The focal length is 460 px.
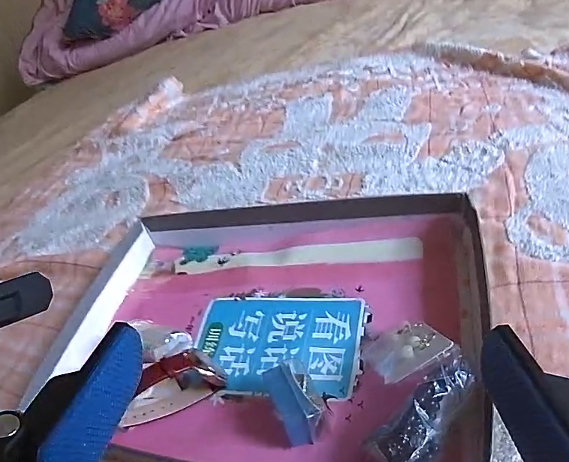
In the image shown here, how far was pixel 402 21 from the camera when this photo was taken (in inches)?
36.55

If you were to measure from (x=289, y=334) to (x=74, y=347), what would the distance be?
174mm

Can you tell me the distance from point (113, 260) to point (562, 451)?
393mm

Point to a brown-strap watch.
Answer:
(173,375)

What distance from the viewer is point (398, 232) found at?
364 millimetres

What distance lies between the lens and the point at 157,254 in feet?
1.446

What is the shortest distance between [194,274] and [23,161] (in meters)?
0.689

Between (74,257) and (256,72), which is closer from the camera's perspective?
(74,257)

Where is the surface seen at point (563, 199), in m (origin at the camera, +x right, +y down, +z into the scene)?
(0.241, -0.025, 0.346)

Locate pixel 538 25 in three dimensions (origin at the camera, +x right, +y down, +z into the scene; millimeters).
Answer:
(485, -391, 723)

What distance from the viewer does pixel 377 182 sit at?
0.444 m

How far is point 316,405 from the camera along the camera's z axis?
0.240 metres

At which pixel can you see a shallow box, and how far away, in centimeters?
(474,285), 29.0 centimeters

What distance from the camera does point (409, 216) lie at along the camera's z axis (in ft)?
1.178

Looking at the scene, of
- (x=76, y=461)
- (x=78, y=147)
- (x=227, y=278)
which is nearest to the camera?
(x=76, y=461)

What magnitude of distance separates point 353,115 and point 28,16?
2.730m

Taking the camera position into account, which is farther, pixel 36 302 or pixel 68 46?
pixel 68 46

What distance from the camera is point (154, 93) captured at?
0.807 metres

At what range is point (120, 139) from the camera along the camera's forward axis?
0.713 m
